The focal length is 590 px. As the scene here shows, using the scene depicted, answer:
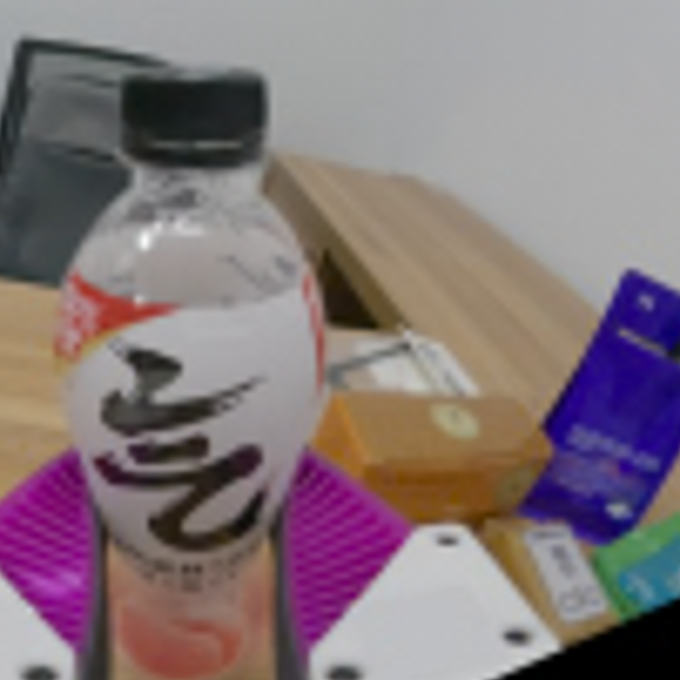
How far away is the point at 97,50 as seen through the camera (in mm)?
1026

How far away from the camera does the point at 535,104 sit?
114.6cm

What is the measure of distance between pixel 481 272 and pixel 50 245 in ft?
2.42

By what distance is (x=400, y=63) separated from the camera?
1.57 meters

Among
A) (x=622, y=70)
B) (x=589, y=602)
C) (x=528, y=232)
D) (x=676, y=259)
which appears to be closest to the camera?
(x=589, y=602)

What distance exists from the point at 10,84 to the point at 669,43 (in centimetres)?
127.0

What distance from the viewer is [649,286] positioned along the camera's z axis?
1.250 ft

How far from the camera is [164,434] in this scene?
0.330ft

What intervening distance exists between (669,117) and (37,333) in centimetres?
99.4

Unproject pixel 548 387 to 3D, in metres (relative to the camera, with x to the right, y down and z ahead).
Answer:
(0.241, 0.062, 0.643)

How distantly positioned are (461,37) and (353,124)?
1.383 feet

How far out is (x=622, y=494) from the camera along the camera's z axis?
41.6 centimetres

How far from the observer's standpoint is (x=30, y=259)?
922 millimetres

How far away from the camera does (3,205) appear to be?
35.25 inches

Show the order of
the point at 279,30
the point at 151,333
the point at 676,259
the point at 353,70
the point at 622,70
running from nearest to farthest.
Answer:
the point at 151,333, the point at 676,259, the point at 622,70, the point at 279,30, the point at 353,70

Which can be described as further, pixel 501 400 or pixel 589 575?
pixel 501 400

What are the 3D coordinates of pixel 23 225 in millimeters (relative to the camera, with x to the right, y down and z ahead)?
(-549, -190, 912)

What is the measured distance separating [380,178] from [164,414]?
1.31 meters

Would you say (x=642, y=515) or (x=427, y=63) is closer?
(x=642, y=515)

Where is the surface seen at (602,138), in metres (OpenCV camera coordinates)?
(0.520, -0.343, 0.994)

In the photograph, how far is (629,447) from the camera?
0.41 meters

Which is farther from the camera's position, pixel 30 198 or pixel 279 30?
pixel 279 30

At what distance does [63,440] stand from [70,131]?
0.78 meters
